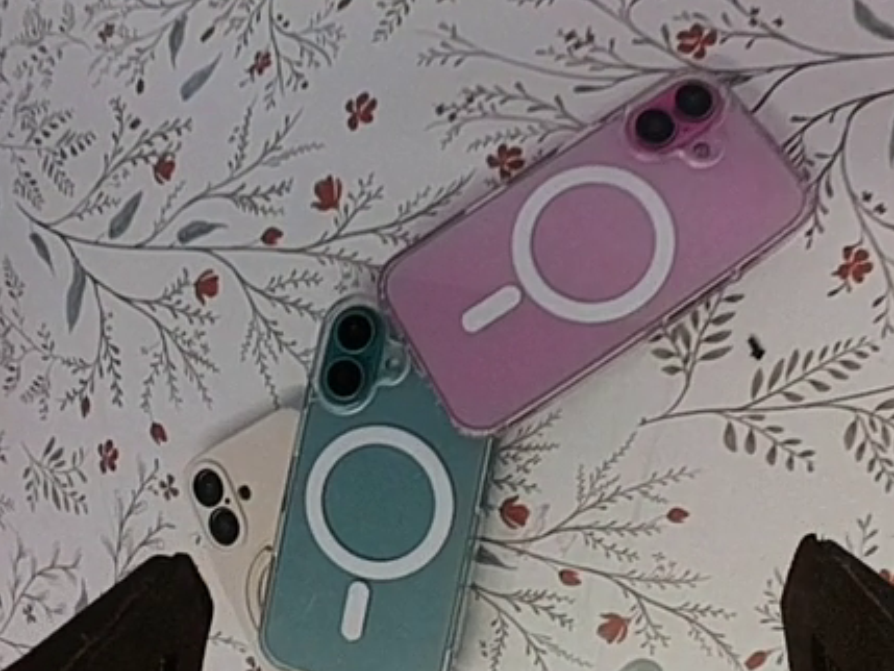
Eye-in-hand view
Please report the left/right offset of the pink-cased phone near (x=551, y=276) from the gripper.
right 0.023 meters
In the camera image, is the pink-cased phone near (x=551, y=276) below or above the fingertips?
above
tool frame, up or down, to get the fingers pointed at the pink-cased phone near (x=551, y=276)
down
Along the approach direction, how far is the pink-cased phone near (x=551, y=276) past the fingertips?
0.151 meters
